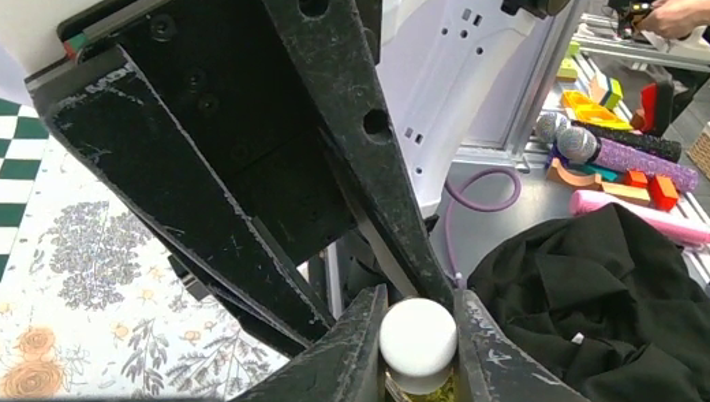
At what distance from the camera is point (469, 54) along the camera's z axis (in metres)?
0.457

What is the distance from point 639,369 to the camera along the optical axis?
20.13 inches

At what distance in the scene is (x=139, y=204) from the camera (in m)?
0.136

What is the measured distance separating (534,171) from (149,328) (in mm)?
570

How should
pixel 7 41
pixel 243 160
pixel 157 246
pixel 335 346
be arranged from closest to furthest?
pixel 335 346 → pixel 7 41 → pixel 243 160 → pixel 157 246

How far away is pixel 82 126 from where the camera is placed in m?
0.126

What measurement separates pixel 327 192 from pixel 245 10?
0.201ft

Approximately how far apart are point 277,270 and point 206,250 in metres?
0.017

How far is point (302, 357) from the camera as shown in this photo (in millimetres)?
98

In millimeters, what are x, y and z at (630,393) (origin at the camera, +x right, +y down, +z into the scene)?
(251, 175, 502)

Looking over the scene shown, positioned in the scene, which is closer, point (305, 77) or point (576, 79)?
point (305, 77)

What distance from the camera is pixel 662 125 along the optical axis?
97.6 cm

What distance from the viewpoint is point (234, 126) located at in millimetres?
159

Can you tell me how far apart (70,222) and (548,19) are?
621 millimetres

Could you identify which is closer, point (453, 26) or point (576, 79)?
point (453, 26)

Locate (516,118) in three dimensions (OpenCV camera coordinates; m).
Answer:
(0.241, -0.122, 0.857)

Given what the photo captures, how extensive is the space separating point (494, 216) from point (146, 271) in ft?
1.398

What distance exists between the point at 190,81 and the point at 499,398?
0.107 metres

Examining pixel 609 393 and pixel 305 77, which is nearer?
pixel 305 77

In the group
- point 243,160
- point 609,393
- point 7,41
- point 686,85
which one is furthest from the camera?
point 686,85

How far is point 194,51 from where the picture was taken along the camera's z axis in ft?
0.470

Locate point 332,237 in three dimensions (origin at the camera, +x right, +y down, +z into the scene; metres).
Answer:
(-0.007, 0.012, 0.193)

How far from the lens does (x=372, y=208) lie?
0.507 ft
